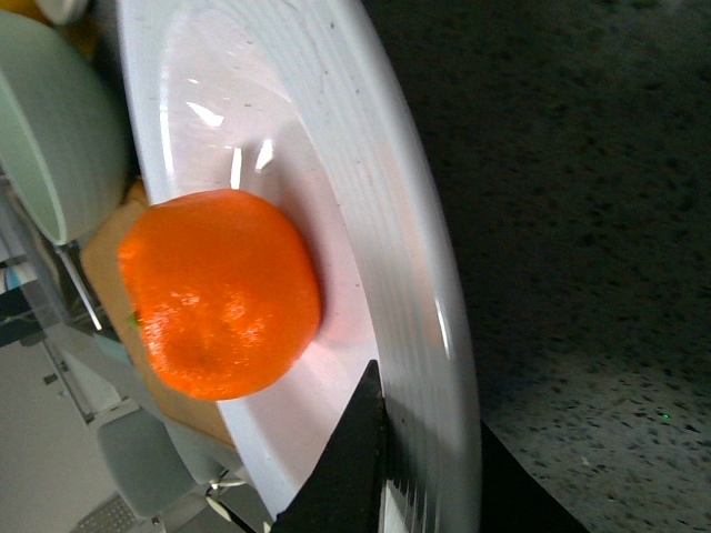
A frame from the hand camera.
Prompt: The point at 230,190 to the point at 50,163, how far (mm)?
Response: Approximately 128 millimetres.

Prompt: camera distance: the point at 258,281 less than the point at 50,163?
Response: Yep.

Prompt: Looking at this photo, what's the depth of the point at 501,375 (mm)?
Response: Approximately 131 millimetres.

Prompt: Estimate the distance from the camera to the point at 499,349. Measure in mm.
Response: Approximately 127 millimetres.

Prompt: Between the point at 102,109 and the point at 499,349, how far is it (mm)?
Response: Approximately 236 millimetres.

